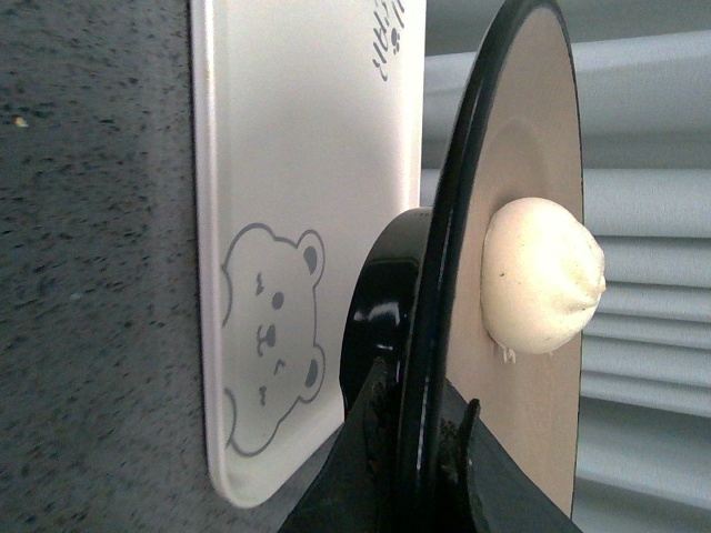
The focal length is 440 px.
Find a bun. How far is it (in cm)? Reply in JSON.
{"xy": [544, 278], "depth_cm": 13.9}
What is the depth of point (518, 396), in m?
0.190
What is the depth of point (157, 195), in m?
0.151
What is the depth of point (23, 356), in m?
0.114
